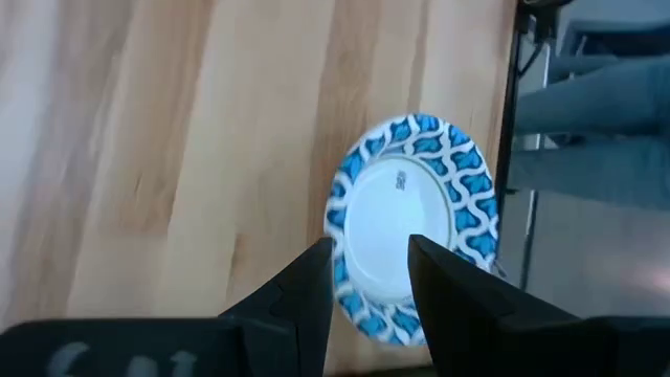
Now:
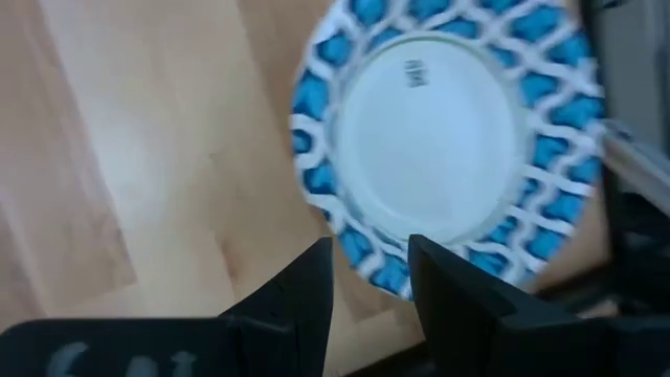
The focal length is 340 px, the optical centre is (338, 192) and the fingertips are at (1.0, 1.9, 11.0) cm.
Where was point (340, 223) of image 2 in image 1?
[339, 251]
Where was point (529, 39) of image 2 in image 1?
[470, 190]
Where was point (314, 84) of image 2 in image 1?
[357, 159]
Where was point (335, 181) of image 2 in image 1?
[344, 223]
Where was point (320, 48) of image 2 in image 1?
[369, 142]
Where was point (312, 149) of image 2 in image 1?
[342, 197]
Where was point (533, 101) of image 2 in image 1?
[462, 227]
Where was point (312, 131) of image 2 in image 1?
[346, 185]
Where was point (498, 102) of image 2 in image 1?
[442, 219]
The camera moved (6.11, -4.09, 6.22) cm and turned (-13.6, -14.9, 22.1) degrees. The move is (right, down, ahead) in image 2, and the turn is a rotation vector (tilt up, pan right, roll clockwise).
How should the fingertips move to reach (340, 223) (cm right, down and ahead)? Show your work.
Match in image 1: (339, 251)
Lens distortion: small
Corrected for the turn = (339, 251) rotated by (13.6, 14.9, -22.1) degrees = (435, 150)
Disparity in x = 435 - 340 = 95 px
Pixels from centre = 435 - 338 = 97 px
Depth = (focal length * move right - pixels from centre * move ahead) / disparity = (340 * 6.11 - 97 * 6.22) / 95 = (2077.4 - 603.34) / 95 = 1474.06 / 95 = 15.5 cm
Right of the camera = (x - centre x) * depth / focal length = (340 - 338) * 15.5 / 340 = 0.1 cm
Down from the camera = (y - centre y) * depth / focal length = (223 - 192) * 15.5 / 340 = 1.4 cm
Offset = (right, down, depth) - fingertips = (0.1, 1.4, 15.5) - (1.0, 1.9, 11.0) = (-0.9, -0.5, 4.5) cm
Between the fingers? no
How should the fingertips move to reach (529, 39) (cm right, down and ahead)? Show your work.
Match in image 1: (470, 190)
Lens distortion: small
Corrected for the turn = (470, 190) rotated by (13.6, 14.9, -22.1) degrees = (564, 22)
Disparity in x = 564 - 529 = 35 px
Pixels from centre = 564 - 338 = 226 px
Depth = (focal length * move right - pixels from centre * move ahead) / disparity = (340 * 6.11 - 226 * 6.22) / 35 = (2077.4 - 1405.72) / 35 = 671.68 / 35 = 19.2 cm
Right of the camera = (x - centre x) * depth / focal length = (529 - 338) * 19.2 / 340 = 10.8 cm
Down from the camera = (y - centre y) * depth / focal length = (39 - 192) * 19.2 / 340 = -8.6 cm
Offset = (right, down, depth) - fingertips = (10.8, -8.6, 19.2) - (1.0, 1.9, 11.0) = (9.8, -10.5, 8.2) cm
Between the fingers? no
